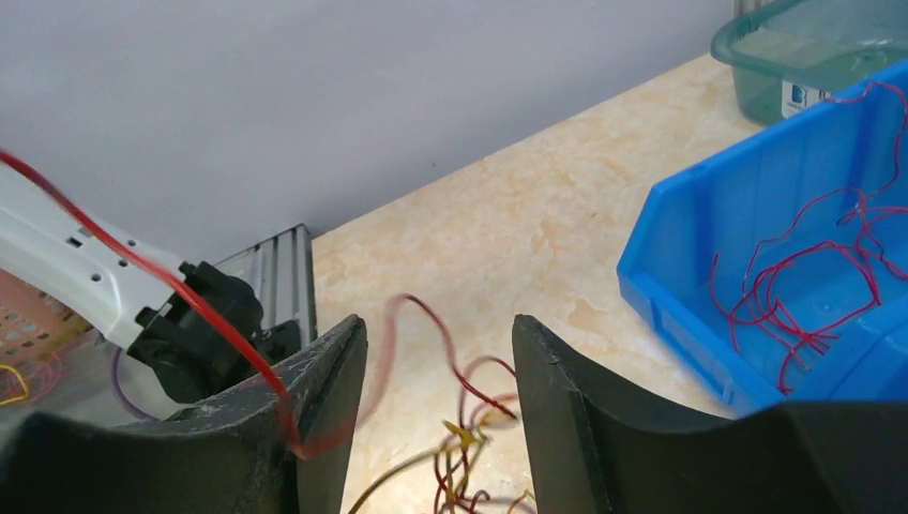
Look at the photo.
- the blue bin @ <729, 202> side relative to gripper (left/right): Right.
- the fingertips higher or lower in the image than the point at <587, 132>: Lower.
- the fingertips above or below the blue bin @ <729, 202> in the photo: Below.
